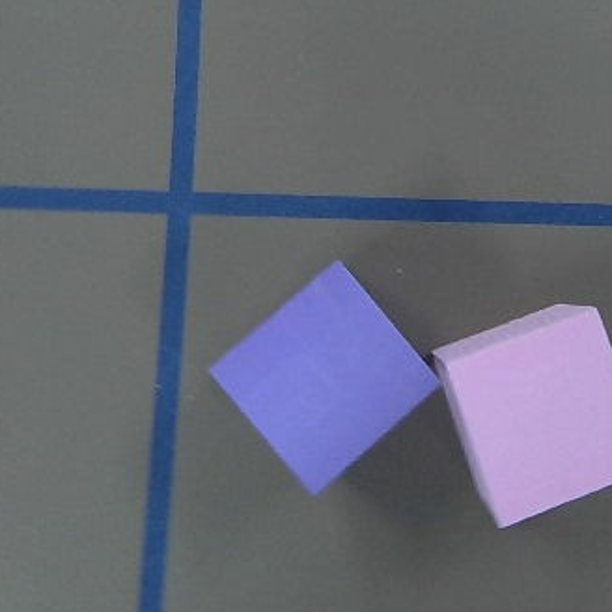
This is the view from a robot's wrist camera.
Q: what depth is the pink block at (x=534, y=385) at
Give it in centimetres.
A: The depth is 28.3 centimetres.
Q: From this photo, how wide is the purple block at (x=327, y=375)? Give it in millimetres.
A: About 54 millimetres across.
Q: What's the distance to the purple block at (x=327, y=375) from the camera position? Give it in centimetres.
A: It's 28.4 centimetres away.
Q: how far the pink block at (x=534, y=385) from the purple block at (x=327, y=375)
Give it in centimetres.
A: Roughly 6.8 centimetres.
